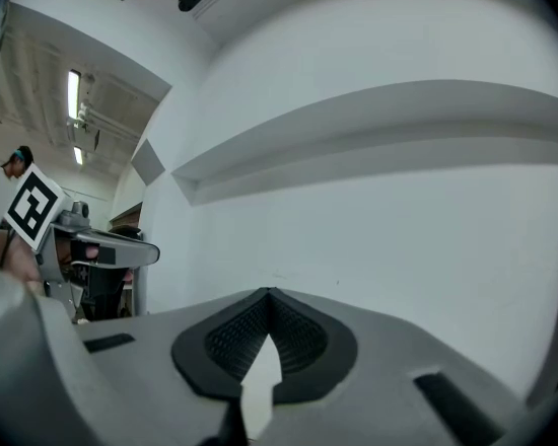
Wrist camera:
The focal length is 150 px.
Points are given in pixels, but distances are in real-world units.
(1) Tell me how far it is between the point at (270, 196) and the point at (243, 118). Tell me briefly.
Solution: Close to 11.2 in.
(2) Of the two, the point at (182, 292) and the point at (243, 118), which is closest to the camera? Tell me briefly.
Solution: Should be the point at (243, 118).
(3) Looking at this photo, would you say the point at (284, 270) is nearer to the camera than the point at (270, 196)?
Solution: Yes
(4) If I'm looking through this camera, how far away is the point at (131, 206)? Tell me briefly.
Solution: Somewhere near 49.4 in.
